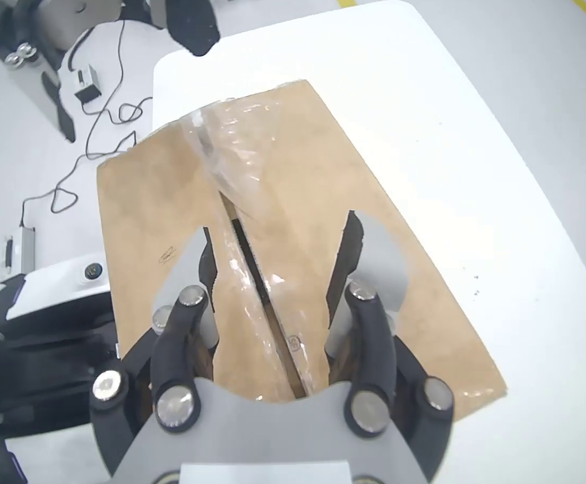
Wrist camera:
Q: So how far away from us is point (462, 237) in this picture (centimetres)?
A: I'd say 36.2 cm.
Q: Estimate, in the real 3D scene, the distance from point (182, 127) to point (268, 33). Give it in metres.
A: Around 0.471 m, point to point.
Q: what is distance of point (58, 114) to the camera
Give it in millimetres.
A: That's 130 mm.
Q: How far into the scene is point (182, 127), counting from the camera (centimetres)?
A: Its depth is about 23.7 cm.
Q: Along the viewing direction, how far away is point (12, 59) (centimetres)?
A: It's about 11.6 cm away.
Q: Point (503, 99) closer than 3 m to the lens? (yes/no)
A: Yes
